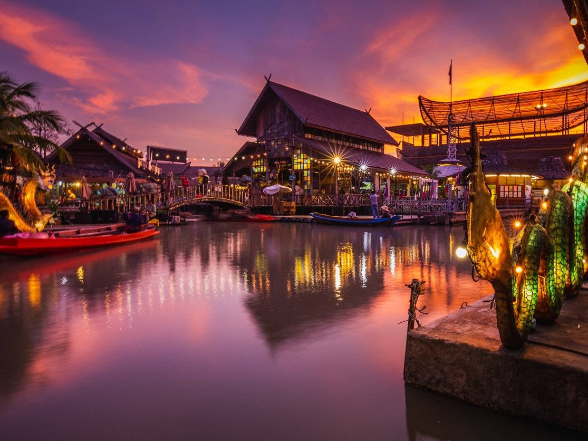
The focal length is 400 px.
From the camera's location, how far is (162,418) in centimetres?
328

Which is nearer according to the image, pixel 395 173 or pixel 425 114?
pixel 395 173

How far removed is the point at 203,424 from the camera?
10.4ft

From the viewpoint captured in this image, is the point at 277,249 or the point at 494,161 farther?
the point at 494,161

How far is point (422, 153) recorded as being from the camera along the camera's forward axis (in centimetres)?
4117

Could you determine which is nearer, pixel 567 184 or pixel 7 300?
pixel 567 184

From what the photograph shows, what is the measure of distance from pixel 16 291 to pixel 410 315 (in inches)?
293

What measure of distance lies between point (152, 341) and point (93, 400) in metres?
1.40

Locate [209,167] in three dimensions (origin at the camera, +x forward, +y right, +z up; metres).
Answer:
(64.94, -13.53, 8.54)

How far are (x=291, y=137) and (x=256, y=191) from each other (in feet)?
18.8

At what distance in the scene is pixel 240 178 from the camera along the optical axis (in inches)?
1510

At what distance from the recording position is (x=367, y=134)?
34281mm

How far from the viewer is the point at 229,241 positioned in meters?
15.8

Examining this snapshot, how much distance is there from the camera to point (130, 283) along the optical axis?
27.1 ft

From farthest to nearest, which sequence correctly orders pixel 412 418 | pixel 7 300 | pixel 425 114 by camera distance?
pixel 425 114 → pixel 7 300 → pixel 412 418

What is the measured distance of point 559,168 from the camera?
1309 inches

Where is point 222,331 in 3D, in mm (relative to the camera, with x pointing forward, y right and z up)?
(5296, -938, -1449)

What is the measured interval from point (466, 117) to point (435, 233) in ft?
73.9

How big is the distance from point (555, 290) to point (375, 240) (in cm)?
1169

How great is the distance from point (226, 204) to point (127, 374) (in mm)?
28045

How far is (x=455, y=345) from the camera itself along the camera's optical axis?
3.15m

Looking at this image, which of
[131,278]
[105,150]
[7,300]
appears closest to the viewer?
[7,300]

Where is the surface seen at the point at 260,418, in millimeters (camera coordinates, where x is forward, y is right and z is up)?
(3249, -271, -1597)
